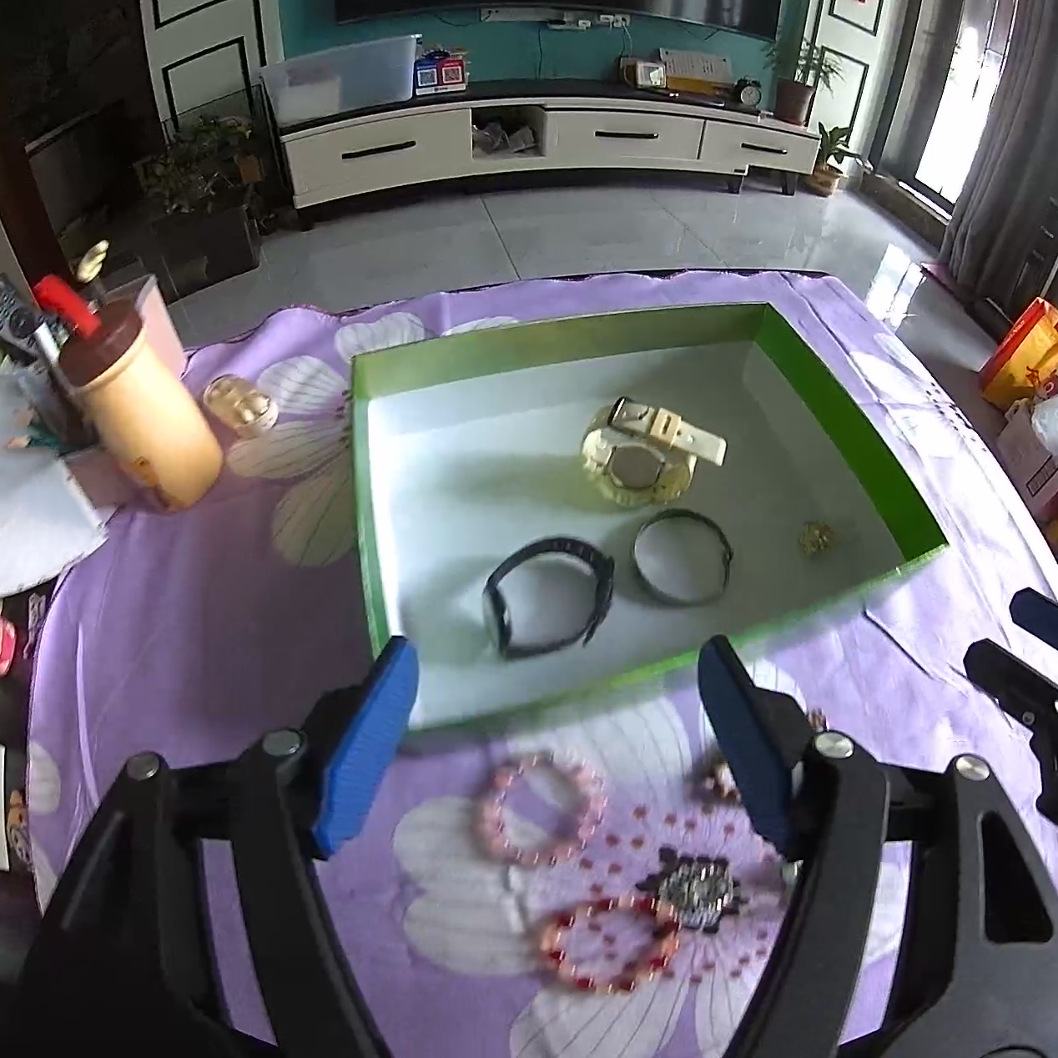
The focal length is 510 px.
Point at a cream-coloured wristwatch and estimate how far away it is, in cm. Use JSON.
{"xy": [650, 438], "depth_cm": 25.6}
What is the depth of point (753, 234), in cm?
149.4
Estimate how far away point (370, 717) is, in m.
0.09
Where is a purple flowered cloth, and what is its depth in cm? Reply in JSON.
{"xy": [201, 634], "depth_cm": 23.8}
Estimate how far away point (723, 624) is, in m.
0.26
